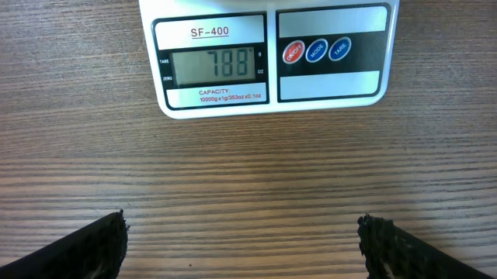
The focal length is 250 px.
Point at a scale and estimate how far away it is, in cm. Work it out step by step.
Position in the image: (252, 56)
Opposite edges: (150, 59), (390, 59)
Size in pixels = 390 − 150 = 240 px
Real size ≈ 15.1 cm
Distance from the camera = focal length × real size ÷ size in pixels = 250 × 15.1 ÷ 240 = 15.7 cm
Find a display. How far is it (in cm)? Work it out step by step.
Position in the image: (214, 66)
Opposite edges: (174, 69), (254, 63)
Size in pixels = √((254 − 174)² + (69 − 63)²) = 80 px
Real size ≈ 5.0 cm
Distance from the camera = focal length × real size ÷ size in pixels = 250 × 5.0 ÷ 80 = 15.6 cm
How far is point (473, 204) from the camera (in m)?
0.208
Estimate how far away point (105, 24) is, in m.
0.167
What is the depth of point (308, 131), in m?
0.189
